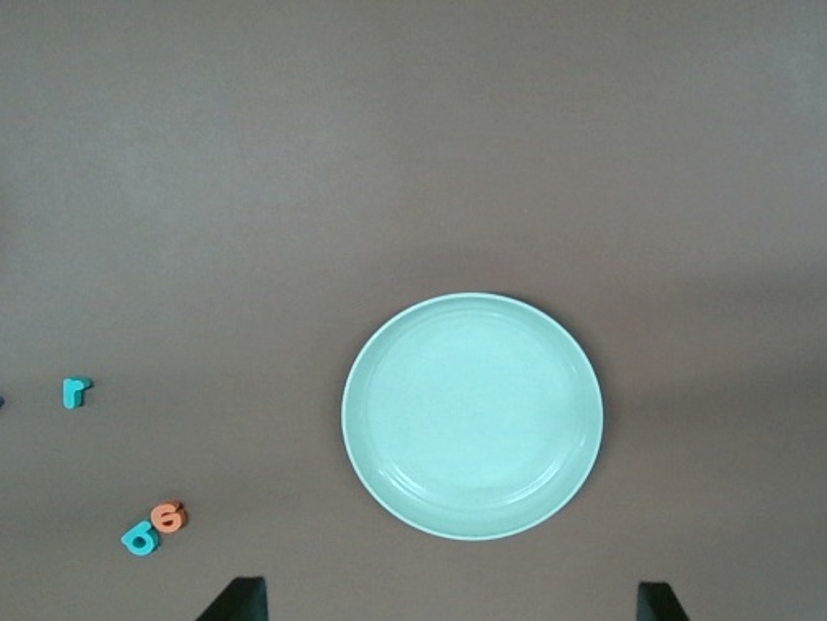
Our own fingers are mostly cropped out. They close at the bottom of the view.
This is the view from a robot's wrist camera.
the blue plate located at (471, 416) forward distance from tips along the gripper's axis = 0.336 meters.
